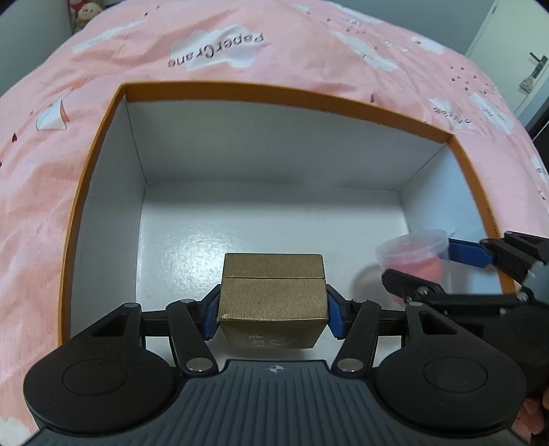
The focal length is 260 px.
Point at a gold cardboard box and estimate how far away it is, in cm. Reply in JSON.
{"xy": [272, 298], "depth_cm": 12.4}
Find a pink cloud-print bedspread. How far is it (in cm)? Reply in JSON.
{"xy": [240, 41], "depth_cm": 34.5}
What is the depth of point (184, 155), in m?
0.197
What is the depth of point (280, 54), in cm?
33.9
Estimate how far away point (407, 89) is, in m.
0.447
